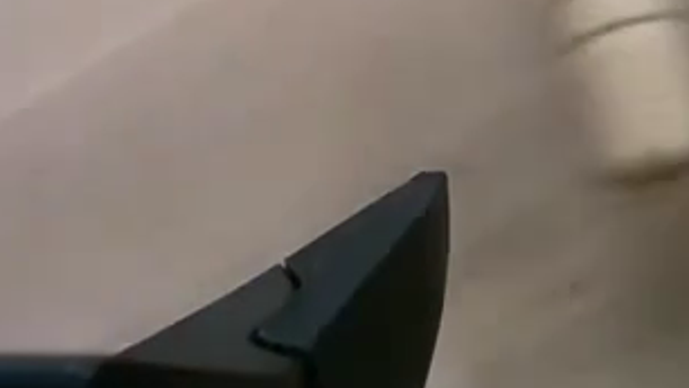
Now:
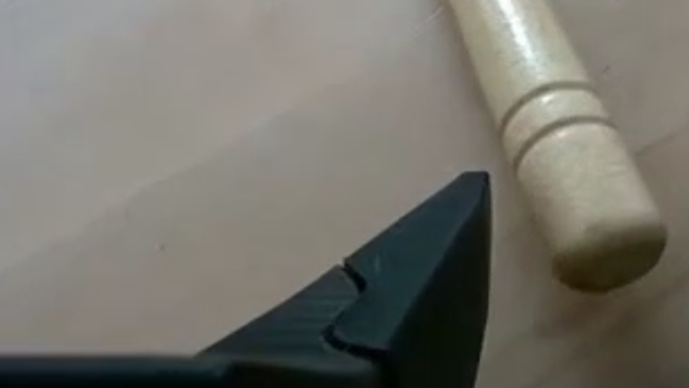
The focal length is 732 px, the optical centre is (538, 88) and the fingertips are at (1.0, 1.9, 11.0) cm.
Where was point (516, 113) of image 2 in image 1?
out of view
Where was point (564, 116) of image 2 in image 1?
[624, 14]
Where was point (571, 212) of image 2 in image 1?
[620, 126]
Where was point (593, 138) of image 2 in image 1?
[654, 46]
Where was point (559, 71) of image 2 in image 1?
out of view
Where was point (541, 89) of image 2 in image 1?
out of view
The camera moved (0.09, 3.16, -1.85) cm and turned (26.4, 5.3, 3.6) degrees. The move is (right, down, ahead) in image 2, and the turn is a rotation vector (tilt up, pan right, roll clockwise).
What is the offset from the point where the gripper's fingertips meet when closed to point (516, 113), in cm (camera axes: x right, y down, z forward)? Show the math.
Match in image 1: out of view, so can't triangulate
Depth ≈ 12.6 cm
Right of the camera = (x - centre x) * depth / focal length = (516 - 538) * 12.6 / 732 = -0.4 cm
Down from the camera = (y - centre y) * depth / focal length = (113 - 88) * 12.6 / 732 = 0.4 cm
Offset = (right, down, depth) - fingertips = (-0.4, 0.4, 12.6) - (1.0, 1.9, 11.0) = (-1.4, -1.5, 1.6) cm
Would the fingertips close on that exact spot? no
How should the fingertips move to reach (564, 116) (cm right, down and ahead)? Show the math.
Match in image 1: (624, 14)
Lens distortion: small
Corrected for the turn = (624, 14) rotated by (-26.4, -5.3, -3.6) degrees = (564, 359)
Disparity in y = 359 - 116 = 243 px
Pixels from centre = 359 - 88 = 271 px
Depth = (focal length * move down - pixels from centre * move ahead) / disparity = (732 * 3.16 - 271 * (-1.85)) / 243 = (2313.12 - (-501.35)) / 243 = 2814.47 / 243 = 11.6 cm
Right of the camera = (x - centre x) * depth / focal length = (564 - 538) * 11.6 / 732 = 0.4 cm
Down from the camera = (y - centre y) * depth / focal length = (116 - 88) * 11.6 / 732 = 0.4 cm
Offset = (right, down, depth) - fingertips = (0.4, 0.4, 11.6) - (1.0, 1.9, 11.0) = (-0.6, -1.5, 0.6) cm
Would the fingertips close on that exact spot? maybe
